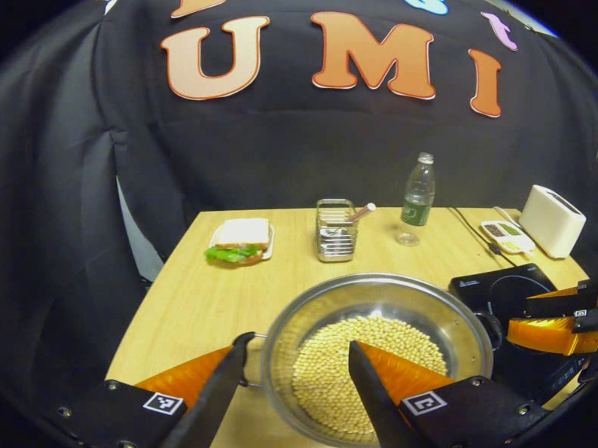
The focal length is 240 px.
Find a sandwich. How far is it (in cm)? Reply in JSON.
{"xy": [242, 241], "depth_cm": 45.0}
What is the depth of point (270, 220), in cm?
62.7
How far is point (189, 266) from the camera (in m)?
0.451
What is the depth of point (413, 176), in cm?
44.5
